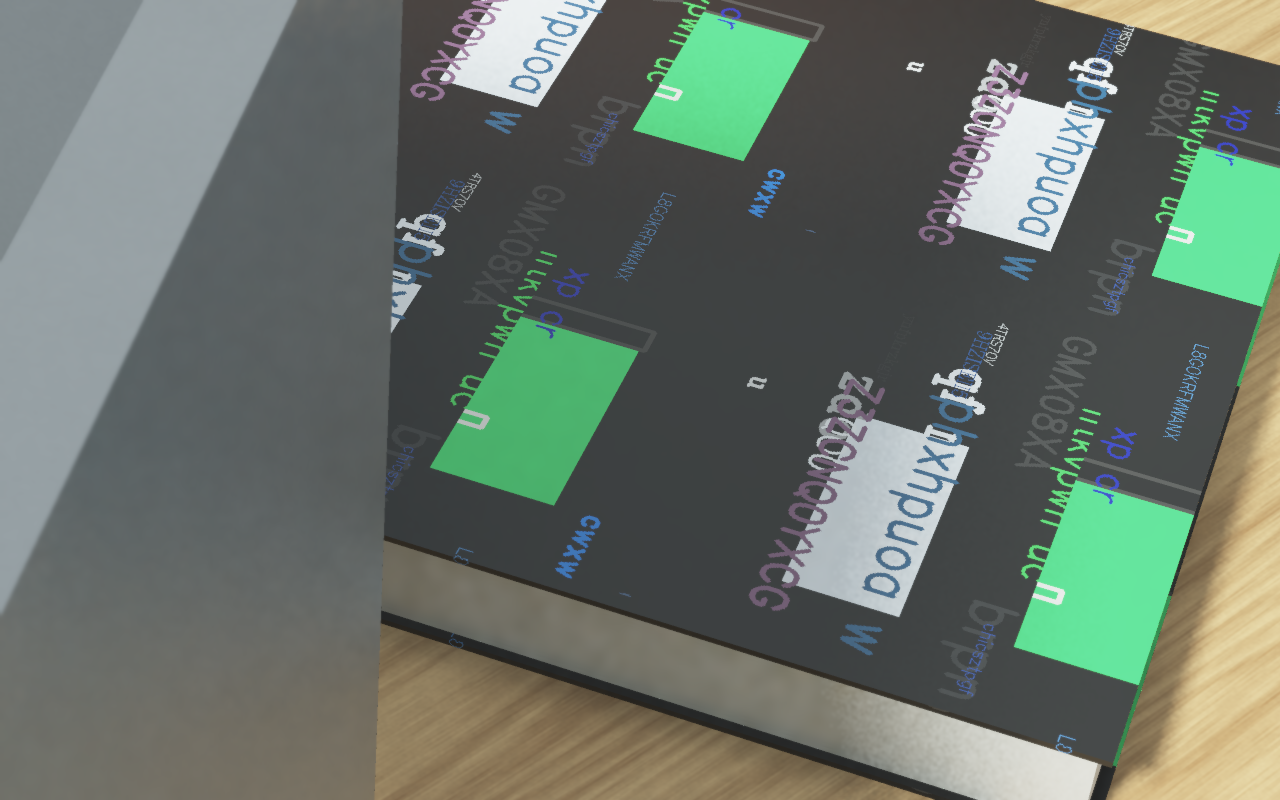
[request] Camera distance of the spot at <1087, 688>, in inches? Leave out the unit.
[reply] 17.0
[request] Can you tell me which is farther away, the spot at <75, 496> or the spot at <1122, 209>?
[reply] spot at <1122, 209>
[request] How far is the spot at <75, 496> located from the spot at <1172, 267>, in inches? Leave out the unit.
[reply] 11.6
